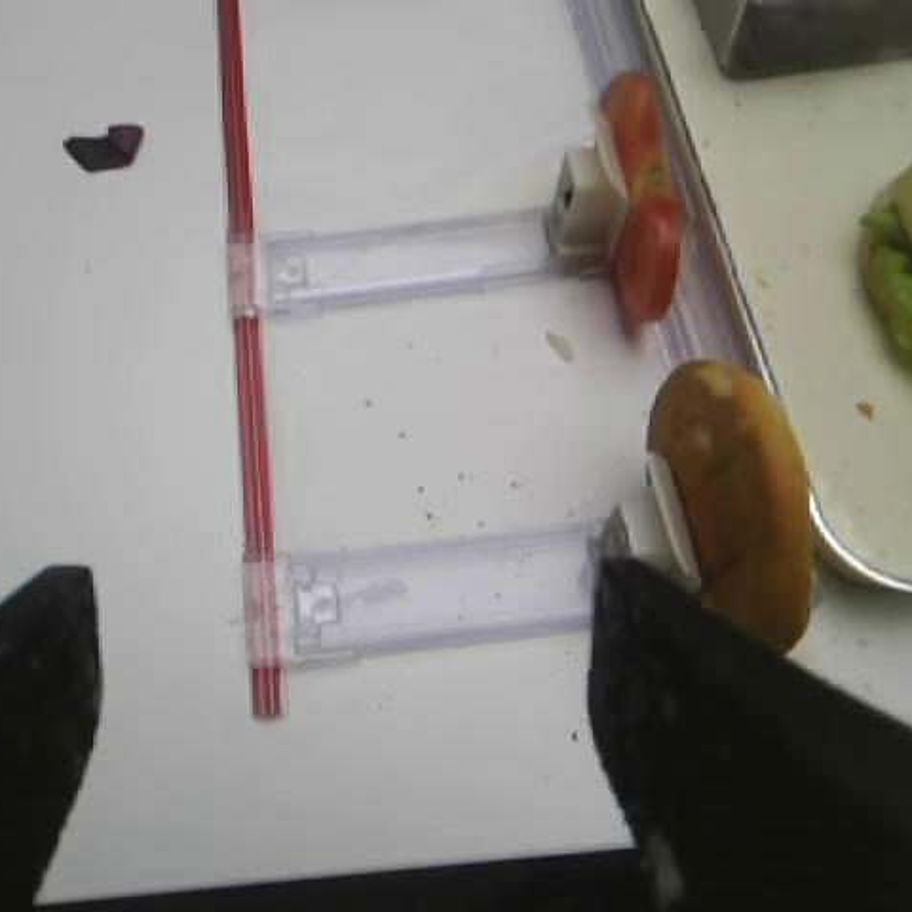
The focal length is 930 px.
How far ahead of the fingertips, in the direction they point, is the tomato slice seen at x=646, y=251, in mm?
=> 219 millimeters
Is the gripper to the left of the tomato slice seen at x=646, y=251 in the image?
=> Yes
